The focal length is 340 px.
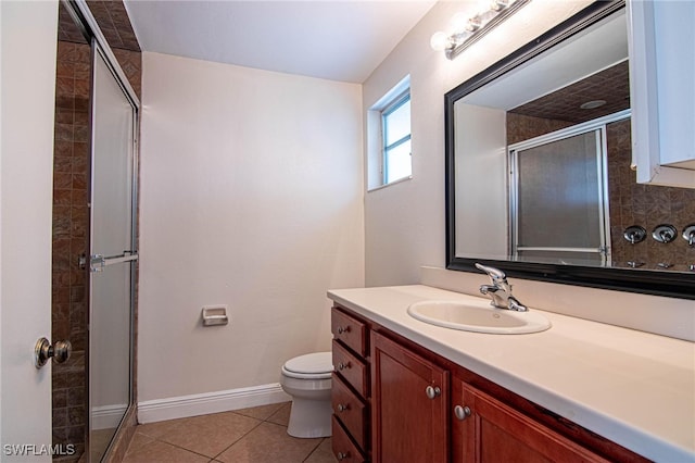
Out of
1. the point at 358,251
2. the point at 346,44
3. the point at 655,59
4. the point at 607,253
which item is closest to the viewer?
the point at 655,59

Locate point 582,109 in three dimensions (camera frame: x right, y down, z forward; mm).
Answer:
(755, -392, 1101)

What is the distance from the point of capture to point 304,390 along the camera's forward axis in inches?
73.6

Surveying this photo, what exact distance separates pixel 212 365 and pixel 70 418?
0.75 meters

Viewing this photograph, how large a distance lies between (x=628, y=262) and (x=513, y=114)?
2.33 ft

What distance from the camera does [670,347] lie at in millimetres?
786

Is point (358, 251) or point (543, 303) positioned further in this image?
point (358, 251)

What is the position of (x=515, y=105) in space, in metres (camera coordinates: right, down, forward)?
(0.67, -0.50, 1.36)

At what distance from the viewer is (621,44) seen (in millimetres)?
973

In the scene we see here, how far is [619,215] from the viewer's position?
3.24ft

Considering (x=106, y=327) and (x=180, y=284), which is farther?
(x=180, y=284)

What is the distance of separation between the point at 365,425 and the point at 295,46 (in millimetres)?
2103

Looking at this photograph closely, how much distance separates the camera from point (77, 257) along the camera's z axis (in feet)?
6.07

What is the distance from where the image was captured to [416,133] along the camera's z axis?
6.44 ft

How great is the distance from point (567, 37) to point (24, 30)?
1.47 metres

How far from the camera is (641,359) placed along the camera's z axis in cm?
71

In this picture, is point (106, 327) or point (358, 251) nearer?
point (106, 327)

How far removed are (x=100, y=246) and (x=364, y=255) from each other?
1.68 metres

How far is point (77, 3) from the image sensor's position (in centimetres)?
117

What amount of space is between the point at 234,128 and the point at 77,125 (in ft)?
2.81

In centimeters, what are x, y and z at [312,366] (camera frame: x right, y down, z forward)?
(-20, 77, 195)

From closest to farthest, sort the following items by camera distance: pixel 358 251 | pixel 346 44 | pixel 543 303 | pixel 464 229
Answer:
pixel 543 303 < pixel 464 229 < pixel 346 44 < pixel 358 251

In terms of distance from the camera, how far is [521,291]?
128 centimetres
